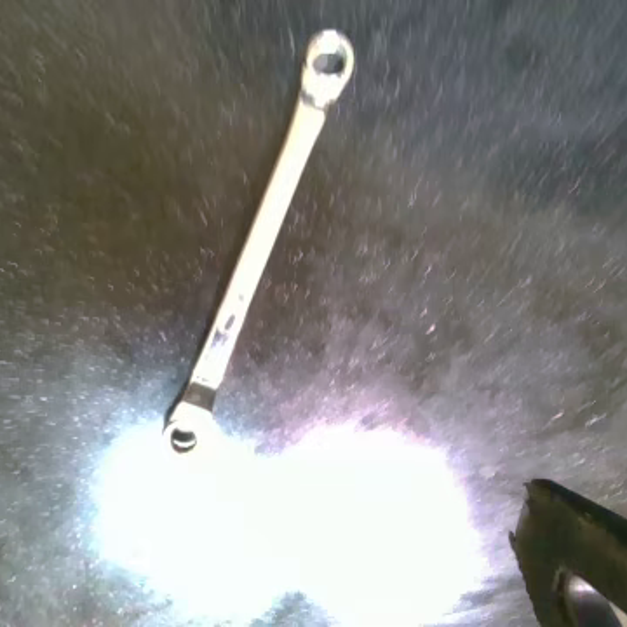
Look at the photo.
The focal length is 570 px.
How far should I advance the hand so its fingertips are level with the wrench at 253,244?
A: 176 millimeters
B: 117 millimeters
A

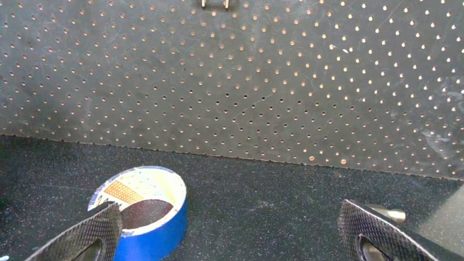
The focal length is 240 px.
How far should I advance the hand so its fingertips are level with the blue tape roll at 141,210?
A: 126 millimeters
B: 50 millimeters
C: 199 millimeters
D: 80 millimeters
A

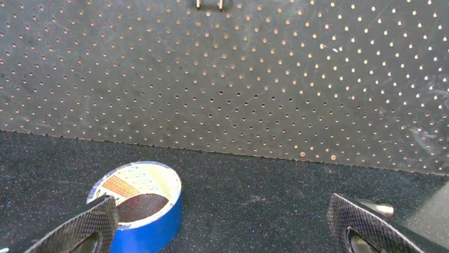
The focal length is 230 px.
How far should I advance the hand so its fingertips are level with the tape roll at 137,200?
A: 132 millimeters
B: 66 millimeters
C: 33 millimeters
A

